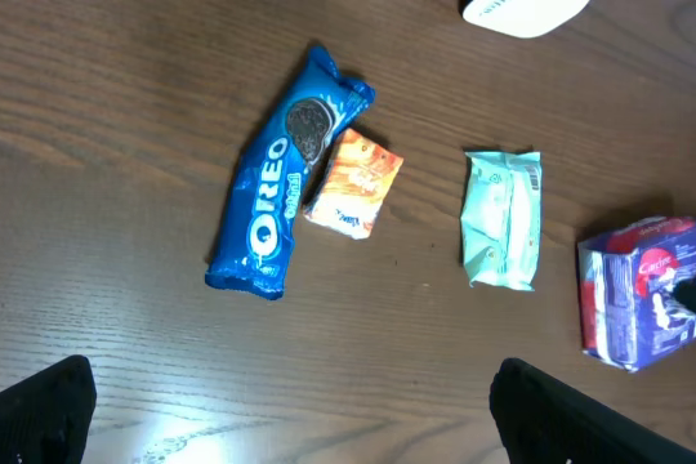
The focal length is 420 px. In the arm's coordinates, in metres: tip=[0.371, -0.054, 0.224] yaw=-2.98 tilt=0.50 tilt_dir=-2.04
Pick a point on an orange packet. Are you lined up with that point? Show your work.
Orange packet: pixel (362, 166)
Spot straight below the gripper: (194, 260)
Offset right in the picture: about 0.120 m
Offset up in the picture: about 0.072 m
Picture right, in the arm's axes = (cos(yaw), sin(yaw)) = (cos(-2.98), sin(-2.98)) = (-0.987, -0.161)
Picture up, in the arm's axes = (-sin(yaw), cos(yaw)) = (0.161, -0.987)
Move = offset right * picture right + offset up * picture up = 0.120 * (-0.987, -0.161) + 0.072 * (0.161, -0.987) = (-0.107, -0.090) m
Goal = tip + move = (0.371, -0.054) + (-0.107, -0.090) = (0.264, -0.144) m
Distance to move = sqrt((-0.107)^2 + (-0.090)^2) = 0.140 m
Lined up (within 0.02 m)? 0.140 >= 0.02, so no
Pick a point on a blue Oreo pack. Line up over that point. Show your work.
Blue Oreo pack: pixel (326, 101)
Spot straight below the gripper: (194, 260)
Offset right in the picture: about 0.090 m
Offset up in the picture: about 0.118 m
Picture right, in the arm's axes = (cos(yaw), sin(yaw)) = (cos(-2.98), sin(-2.98)) = (-0.987, -0.161)
Picture up, in the arm's axes = (-sin(yaw), cos(yaw)) = (0.161, -0.987)
Move = offset right * picture right + offset up * picture up = 0.090 * (-0.987, -0.161) + 0.118 * (0.161, -0.987) = (-0.070, -0.131) m
Goal = tip + move = (0.371, -0.054) + (-0.070, -0.131) = (0.301, -0.185) m
Distance to move = sqrt((-0.070)^2 + (-0.131)^2) = 0.149 m
Lined up already (within 0.02 m)? 0.149 >= 0.02, so no
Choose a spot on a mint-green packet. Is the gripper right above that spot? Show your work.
Mint-green packet: pixel (500, 210)
Spot straight below the gripper: (194, 260)
Offset right in the picture: about 0.255 m
Offset up in the picture: about 0.040 m
Picture right, in the arm's axes = (cos(yaw), sin(yaw)) = (cos(-2.98), sin(-2.98)) = (-0.987, -0.161)
Picture up, in the arm's axes = (-sin(yaw), cos(yaw)) = (0.161, -0.987)
Move = offset right * picture right + offset up * picture up = 0.255 * (-0.987, -0.161) + 0.040 * (0.161, -0.987) = (-0.245, -0.081) m
Goal = tip + move = (0.371, -0.054) + (-0.245, -0.081) = (0.126, -0.135) m
Distance to move = sqrt((-0.245)^2 + (-0.081)^2) = 0.258 m
Lined up (within 0.02 m)? 0.258 >= 0.02, so no
